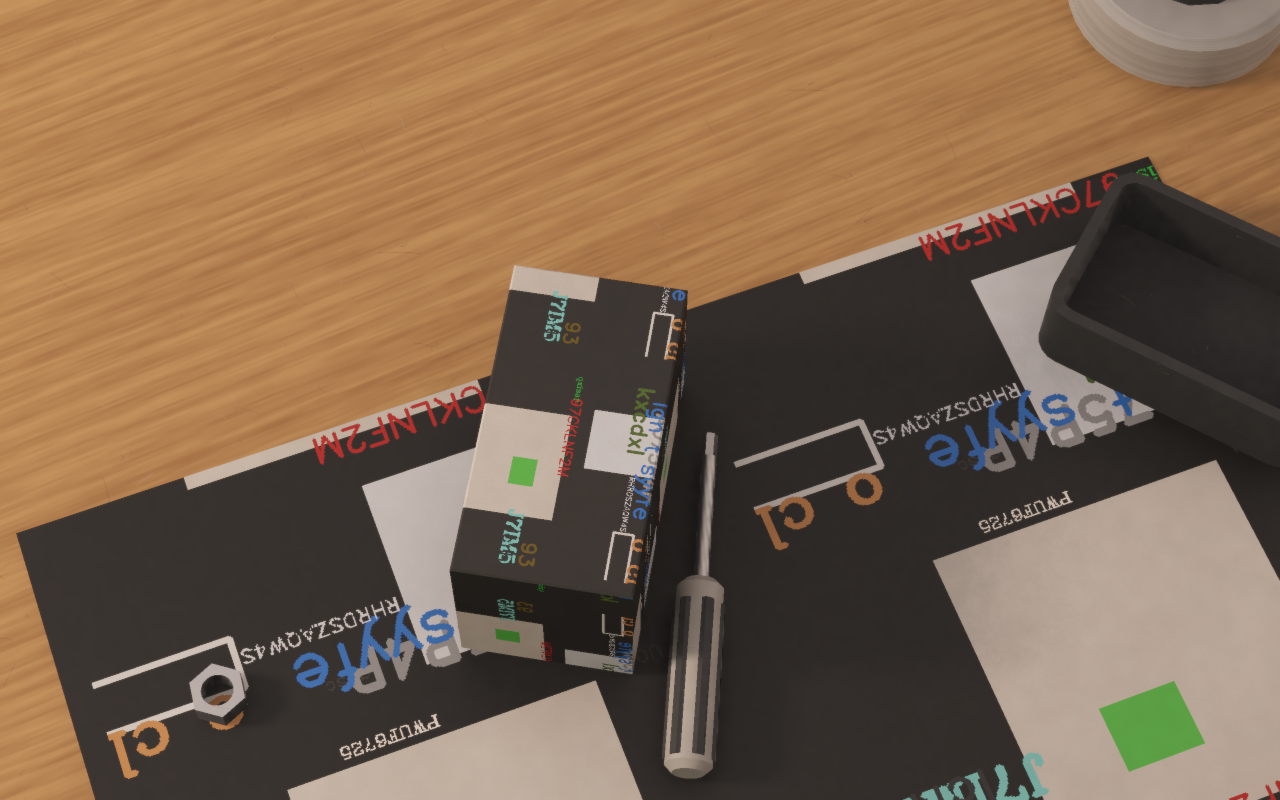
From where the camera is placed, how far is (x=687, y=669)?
3.219 feet

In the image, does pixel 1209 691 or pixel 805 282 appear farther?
pixel 805 282

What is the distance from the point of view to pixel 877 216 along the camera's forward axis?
1092 mm

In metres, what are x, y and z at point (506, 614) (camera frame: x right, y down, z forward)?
(-0.049, 0.080, 0.964)

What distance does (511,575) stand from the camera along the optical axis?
93.3 cm

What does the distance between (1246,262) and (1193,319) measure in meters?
0.03

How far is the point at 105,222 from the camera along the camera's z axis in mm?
1089

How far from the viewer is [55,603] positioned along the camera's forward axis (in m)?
1.01

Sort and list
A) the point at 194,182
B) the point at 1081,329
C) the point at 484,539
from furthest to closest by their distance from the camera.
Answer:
the point at 194,182 > the point at 1081,329 > the point at 484,539

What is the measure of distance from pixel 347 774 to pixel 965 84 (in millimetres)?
399

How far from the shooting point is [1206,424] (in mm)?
1040

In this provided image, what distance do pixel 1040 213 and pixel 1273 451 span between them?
143 millimetres

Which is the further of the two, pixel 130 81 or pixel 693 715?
pixel 130 81

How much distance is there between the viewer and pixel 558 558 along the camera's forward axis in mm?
936

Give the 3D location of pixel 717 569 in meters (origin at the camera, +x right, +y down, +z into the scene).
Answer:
(0.030, 0.066, 1.019)

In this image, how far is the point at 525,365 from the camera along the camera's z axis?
971mm

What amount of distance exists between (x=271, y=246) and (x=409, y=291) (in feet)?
0.20
